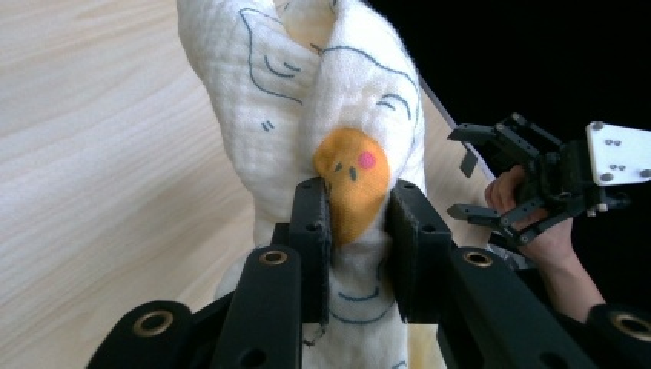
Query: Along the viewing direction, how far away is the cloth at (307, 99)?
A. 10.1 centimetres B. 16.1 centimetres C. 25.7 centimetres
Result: A
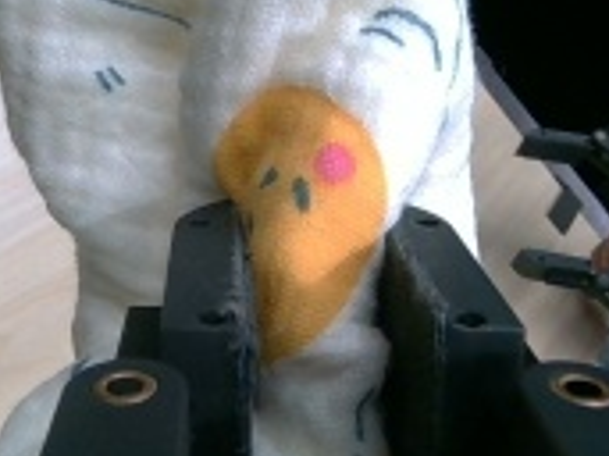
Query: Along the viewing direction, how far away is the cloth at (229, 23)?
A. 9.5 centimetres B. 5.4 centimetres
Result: A
